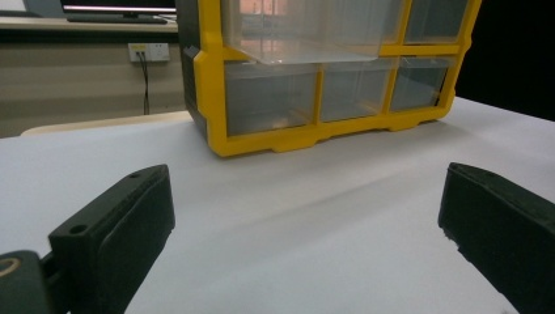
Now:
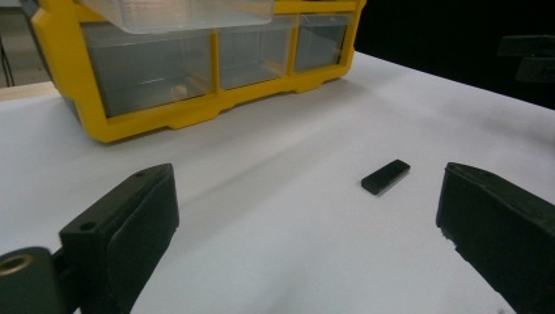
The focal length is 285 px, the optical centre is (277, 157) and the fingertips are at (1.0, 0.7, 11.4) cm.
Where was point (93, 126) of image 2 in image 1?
[216, 141]
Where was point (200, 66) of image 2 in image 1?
[302, 101]
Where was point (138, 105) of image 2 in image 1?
[250, 129]
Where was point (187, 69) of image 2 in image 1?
[291, 104]
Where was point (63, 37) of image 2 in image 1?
[211, 71]
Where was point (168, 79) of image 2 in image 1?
[274, 111]
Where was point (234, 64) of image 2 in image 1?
[332, 102]
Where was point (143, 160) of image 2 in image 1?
[249, 174]
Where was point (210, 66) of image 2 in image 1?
[312, 100]
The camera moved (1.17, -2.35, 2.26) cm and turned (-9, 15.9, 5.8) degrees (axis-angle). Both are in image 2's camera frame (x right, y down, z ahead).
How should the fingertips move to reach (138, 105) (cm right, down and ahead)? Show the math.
Same point in image 1: (250, 129)
Lens distortion: small, but the shift is too small to rely on once the turn is undone
Estimated depth ≈ 27.7 cm
Right of the camera ≈ -13.7 cm
Down from the camera ≈ -5.1 cm
Offset = (right, down, depth) - fingertips = (-13.7, -5.1, 27.7) - (1.0, 0.7, 11.4) = (-14.7, -5.8, 16.3) cm
Between the fingers? no
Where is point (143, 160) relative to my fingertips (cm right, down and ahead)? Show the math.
Same point in image 1: (249, 174)
Lens distortion: small
With the camera's turn undone = (249, 174) rotated by (9, -15.9, -5.8) degrees = (164, 136)
Disparity in y = 136 - 160 = -24 px
Pixels from centre = 136 - 157 = -21 px
Depth = (focal length × move down - pixels from centre × move ahead) / disparity = (285 × (-2.35) - (-21) × 2.26) / (-24) = (-669.75 - (-47.46)) / (-24) = -622.29 / (-24) = 25.9 cm
Right of the camera = (x - centre x) × depth / focal length = (143 - 277) × 25.9 / 285 = -12.2 cm
Down from the camera = (y - centre y) × depth / focal length = (160 - 157) × 25.9 / 285 = 0.3 cm
Offset = (right, down, depth) - fingertips = (-12.2, 0.3, 25.9) - (1.0, 0.7, 11.4) = (-13.2, -0.4, 14.5) cm
Between the fingers? no
